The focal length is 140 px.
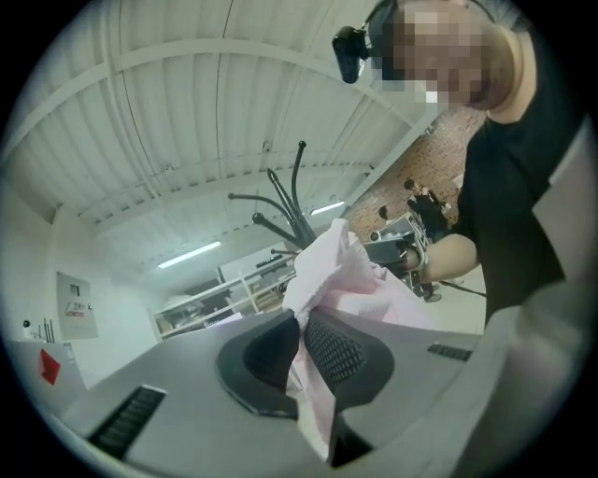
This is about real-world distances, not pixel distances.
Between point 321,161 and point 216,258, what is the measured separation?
9.699 ft

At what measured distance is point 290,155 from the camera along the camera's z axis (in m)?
1.835

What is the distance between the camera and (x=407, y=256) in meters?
0.176

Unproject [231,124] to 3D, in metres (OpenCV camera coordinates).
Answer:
(-0.663, -1.100, 1.066)

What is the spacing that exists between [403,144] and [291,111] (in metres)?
2.677

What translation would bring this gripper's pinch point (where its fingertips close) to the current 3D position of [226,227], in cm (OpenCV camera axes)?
(-145.3, -25.8, 248.8)

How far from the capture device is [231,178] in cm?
165.0

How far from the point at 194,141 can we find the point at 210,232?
1.818 meters

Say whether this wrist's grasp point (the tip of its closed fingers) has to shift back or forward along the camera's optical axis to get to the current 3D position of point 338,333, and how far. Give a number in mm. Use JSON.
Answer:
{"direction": "back", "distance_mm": 34}

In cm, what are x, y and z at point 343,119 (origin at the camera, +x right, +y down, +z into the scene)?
(61.7, -167.7, 158.6)

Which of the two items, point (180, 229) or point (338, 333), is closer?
point (338, 333)

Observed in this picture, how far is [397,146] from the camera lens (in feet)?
7.988

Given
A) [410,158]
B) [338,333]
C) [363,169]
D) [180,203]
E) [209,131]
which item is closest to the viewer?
[338,333]

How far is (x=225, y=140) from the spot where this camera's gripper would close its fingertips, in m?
1.697

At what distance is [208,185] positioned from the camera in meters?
1.502

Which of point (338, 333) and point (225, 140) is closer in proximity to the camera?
point (338, 333)

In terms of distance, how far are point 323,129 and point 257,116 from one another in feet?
3.146

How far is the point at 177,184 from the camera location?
126.1 cm

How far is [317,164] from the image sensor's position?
229.8cm

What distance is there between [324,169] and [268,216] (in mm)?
1560

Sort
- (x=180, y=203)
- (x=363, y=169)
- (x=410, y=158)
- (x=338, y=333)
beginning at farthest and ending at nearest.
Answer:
(x=363, y=169)
(x=410, y=158)
(x=180, y=203)
(x=338, y=333)

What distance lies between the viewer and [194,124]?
869 mm

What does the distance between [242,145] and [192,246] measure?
2243mm

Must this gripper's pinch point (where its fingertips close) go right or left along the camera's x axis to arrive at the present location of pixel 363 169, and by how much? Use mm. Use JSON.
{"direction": "right", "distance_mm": 1535}

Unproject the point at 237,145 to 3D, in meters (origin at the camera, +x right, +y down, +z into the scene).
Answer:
(-0.680, -1.021, 1.311)

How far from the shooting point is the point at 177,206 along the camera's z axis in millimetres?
1345

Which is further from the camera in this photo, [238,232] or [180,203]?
[238,232]
